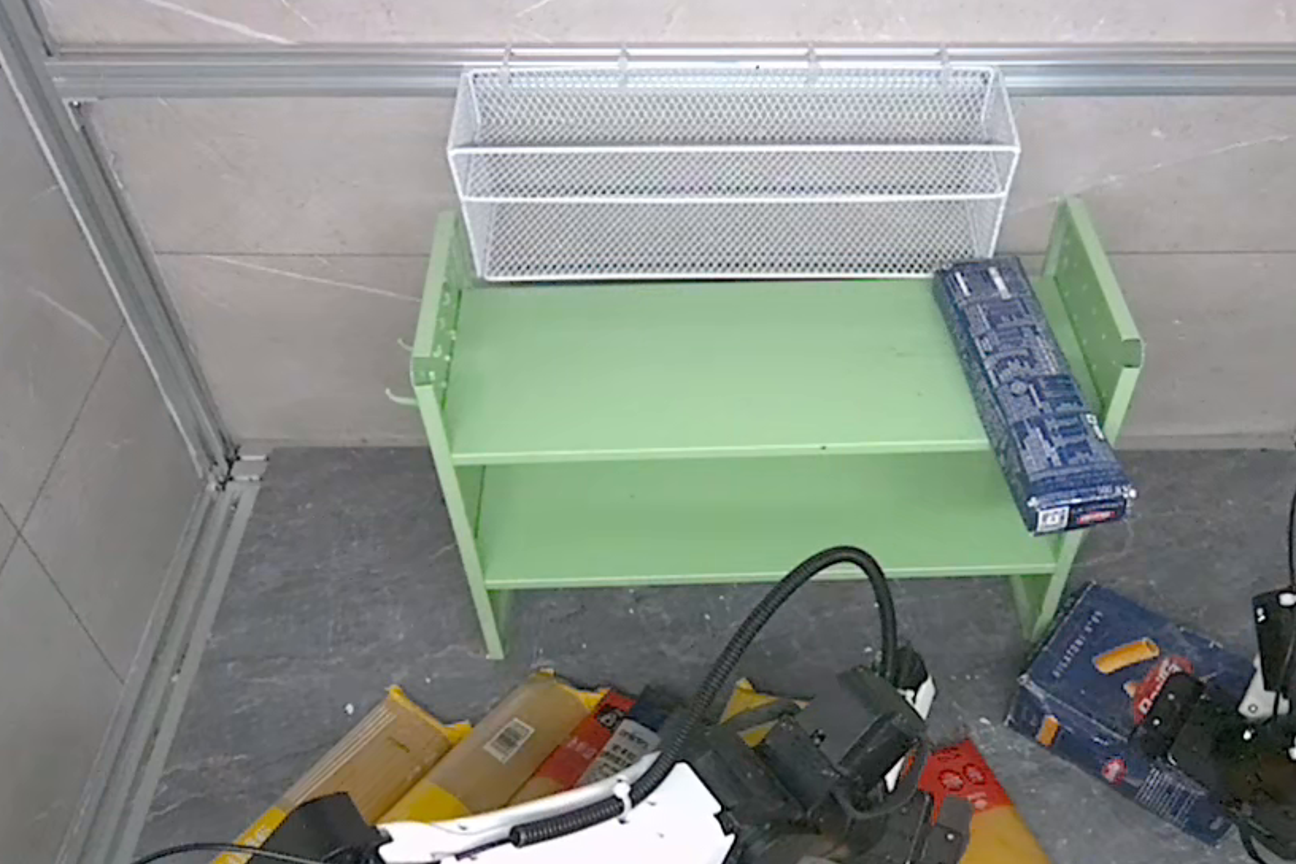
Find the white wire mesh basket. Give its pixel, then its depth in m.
(718, 186), 1.019 m
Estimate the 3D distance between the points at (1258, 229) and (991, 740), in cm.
53.4
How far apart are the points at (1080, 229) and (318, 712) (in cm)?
75.5
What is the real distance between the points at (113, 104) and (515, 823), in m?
0.782
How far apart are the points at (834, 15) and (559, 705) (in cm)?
60.8
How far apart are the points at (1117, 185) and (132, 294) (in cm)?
90.4
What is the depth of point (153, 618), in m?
1.157
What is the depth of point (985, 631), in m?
1.080
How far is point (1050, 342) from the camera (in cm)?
87.3
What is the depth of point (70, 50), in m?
0.929
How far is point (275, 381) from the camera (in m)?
1.180
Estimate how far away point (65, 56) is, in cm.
92.8
